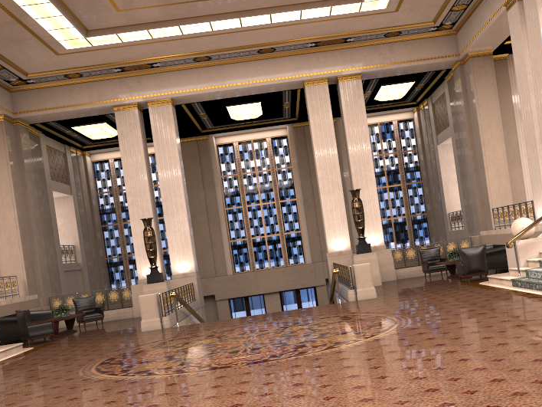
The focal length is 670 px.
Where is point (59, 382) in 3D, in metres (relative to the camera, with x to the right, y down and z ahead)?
(-2.89, 2.44, 9.25)

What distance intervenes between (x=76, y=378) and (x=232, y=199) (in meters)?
18.8

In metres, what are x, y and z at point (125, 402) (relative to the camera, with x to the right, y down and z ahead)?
(-1.53, 2.09, 7.08)

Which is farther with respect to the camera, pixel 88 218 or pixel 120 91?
pixel 88 218

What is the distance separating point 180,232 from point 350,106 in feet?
21.0

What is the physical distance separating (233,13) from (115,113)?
17.8ft

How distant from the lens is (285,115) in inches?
1036

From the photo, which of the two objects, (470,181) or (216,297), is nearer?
(470,181)

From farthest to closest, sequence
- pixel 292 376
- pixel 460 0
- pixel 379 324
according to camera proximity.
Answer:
pixel 460 0, pixel 379 324, pixel 292 376

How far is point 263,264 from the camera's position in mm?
27728

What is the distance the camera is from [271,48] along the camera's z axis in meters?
20.1

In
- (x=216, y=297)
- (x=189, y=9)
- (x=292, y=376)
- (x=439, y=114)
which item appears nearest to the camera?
(x=292, y=376)

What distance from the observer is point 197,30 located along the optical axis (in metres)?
18.0

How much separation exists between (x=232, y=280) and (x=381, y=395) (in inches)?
839

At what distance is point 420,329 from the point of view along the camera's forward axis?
9163 mm

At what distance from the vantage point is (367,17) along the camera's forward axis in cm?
1862

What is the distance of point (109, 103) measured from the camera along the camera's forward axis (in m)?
20.7

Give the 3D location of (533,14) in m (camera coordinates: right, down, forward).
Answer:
(5.62, -4.05, 14.46)

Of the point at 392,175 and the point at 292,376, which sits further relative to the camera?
the point at 392,175

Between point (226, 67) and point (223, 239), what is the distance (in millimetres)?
8618

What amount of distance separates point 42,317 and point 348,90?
36.0ft

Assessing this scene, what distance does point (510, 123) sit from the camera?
67.3 ft

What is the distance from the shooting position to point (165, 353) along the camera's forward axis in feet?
35.0
